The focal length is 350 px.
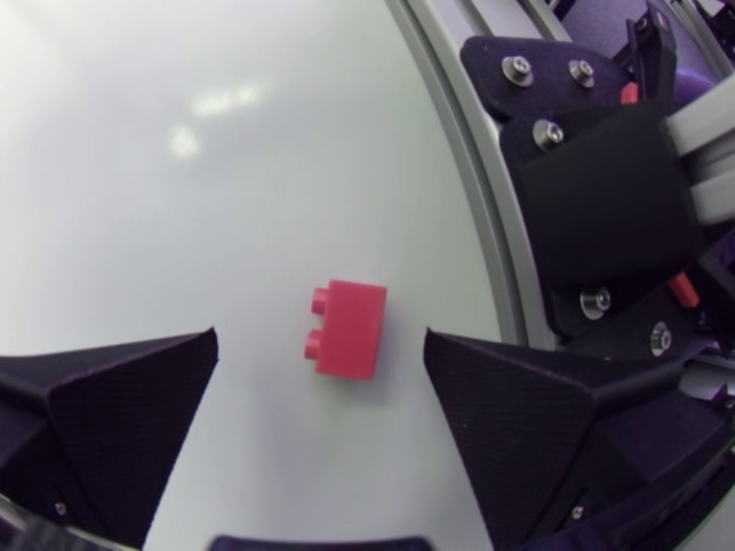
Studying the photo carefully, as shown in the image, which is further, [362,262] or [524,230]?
[362,262]

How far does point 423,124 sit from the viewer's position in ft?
0.502

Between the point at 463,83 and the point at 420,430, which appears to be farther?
the point at 420,430

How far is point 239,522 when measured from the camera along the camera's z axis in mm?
131

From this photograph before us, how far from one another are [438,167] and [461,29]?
0.213 ft

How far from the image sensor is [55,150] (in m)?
0.131

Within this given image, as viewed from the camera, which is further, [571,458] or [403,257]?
[403,257]

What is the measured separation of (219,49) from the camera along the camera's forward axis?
146 mm

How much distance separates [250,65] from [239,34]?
1.04 inches

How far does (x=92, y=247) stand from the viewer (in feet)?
0.432

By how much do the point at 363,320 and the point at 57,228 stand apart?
16.8 centimetres

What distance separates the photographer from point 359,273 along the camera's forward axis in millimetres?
145

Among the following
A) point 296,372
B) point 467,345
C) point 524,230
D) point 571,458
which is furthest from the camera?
point 296,372

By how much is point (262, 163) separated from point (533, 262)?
119 millimetres

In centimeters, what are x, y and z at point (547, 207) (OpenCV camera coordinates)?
(5.9, -2.0, 10.0)

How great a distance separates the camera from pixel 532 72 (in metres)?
0.110

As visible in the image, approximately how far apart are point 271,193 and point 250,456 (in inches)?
4.68

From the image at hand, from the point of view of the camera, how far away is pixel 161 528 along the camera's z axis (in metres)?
0.125

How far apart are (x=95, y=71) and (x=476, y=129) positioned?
0.724ft

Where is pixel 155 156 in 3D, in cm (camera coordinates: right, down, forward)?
(-10.2, -5.7, 13.8)

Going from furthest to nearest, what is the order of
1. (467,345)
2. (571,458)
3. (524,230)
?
(524,230) → (467,345) → (571,458)

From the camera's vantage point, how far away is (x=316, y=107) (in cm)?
14.8

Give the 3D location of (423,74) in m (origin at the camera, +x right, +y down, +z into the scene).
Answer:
(0.031, -0.100, 0.152)
